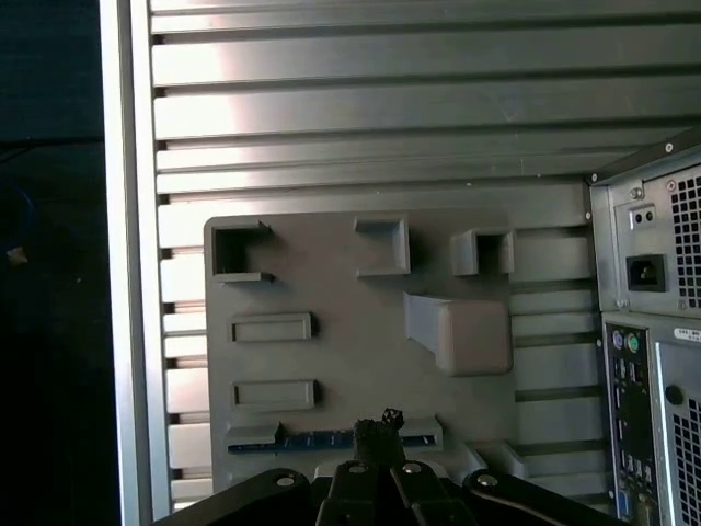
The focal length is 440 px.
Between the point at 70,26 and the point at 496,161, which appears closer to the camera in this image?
the point at 496,161

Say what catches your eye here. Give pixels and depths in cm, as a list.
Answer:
- grey fixture plate [351, 363]: 30.6 cm

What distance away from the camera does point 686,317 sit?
0.820 ft

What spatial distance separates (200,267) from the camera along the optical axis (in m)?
0.31

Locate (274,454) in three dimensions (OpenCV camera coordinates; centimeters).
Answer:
(-5.1, 12.7, 29.7)

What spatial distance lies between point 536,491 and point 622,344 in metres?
0.23

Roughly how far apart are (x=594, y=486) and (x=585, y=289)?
0.474 feet

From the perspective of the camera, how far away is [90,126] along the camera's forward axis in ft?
3.63

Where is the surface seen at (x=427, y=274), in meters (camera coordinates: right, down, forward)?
(0.056, 0.004, 0.309)

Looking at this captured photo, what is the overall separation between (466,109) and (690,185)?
150 mm

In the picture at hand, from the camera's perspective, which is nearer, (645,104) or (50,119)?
(645,104)

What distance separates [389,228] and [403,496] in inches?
8.27

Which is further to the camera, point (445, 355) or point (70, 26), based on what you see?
point (70, 26)

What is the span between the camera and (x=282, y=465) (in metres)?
0.30

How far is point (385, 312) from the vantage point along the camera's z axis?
30.8 centimetres

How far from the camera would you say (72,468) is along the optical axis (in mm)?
1081

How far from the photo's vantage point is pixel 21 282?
3.600 ft

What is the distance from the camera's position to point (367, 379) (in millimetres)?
306
